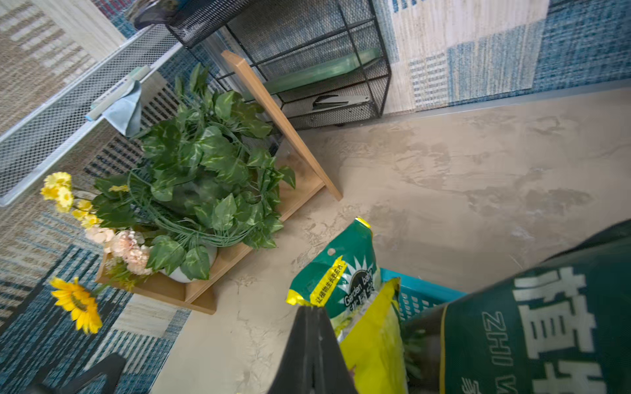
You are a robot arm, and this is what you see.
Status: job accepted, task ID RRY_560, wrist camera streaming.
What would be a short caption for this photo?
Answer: Artificial plants and green bags
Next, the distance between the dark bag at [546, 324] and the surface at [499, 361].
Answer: approximately 1.1 in
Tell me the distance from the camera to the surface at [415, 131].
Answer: approximately 19.4 in
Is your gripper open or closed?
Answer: My gripper looks closed, with its dark fingers together at the bottom of the view.
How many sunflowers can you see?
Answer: I can see one sunflower.
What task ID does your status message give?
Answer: The task ID is RRY_560.
